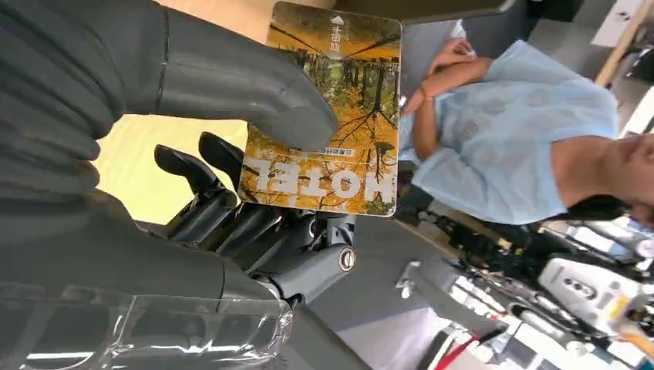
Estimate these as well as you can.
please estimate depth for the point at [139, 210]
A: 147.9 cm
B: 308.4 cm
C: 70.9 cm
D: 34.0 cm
D: 34.0 cm
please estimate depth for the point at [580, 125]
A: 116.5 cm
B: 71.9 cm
B: 71.9 cm
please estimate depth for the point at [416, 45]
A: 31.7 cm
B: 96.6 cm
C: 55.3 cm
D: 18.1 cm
C: 55.3 cm
